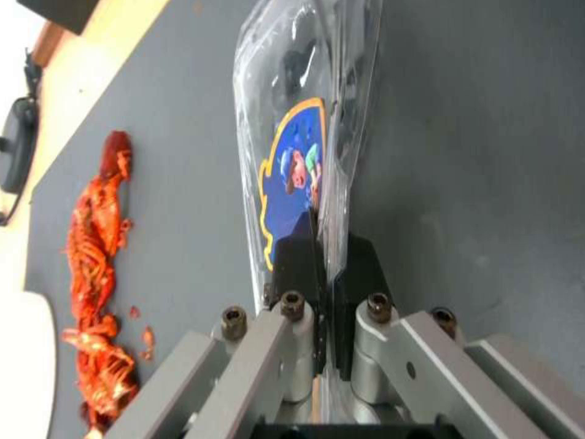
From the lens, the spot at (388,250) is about 158 mm away.
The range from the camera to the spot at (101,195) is 318 mm.
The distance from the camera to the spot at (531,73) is 128 mm.
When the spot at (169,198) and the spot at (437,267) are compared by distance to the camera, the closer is the spot at (437,267).
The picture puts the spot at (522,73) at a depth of 130 mm.
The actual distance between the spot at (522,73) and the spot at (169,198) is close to 273 mm.
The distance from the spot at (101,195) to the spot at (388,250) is 305 mm.
